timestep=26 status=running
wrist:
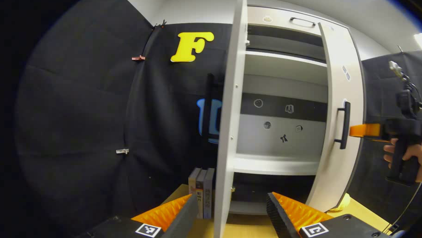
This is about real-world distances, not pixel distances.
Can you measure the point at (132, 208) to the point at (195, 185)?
797 millimeters

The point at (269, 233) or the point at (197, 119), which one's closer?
The point at (269, 233)

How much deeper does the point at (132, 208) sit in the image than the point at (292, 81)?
175 millimeters

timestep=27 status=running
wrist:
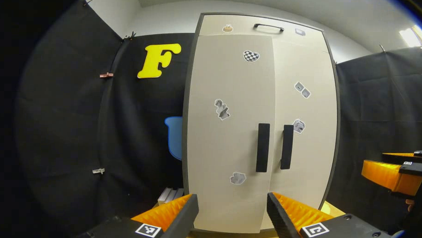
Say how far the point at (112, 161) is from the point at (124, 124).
316 millimeters

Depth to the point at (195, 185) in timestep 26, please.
596 millimeters

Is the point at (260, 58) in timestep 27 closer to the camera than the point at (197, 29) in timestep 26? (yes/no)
Yes

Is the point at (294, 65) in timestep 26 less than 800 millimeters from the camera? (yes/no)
Yes

